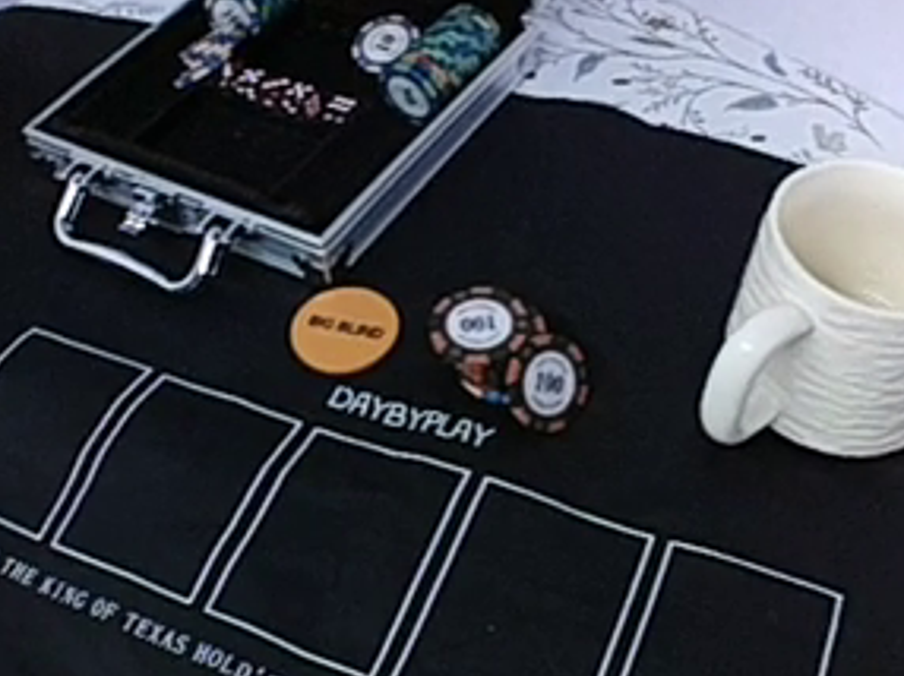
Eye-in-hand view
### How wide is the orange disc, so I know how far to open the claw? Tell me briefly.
4.7 centimeters

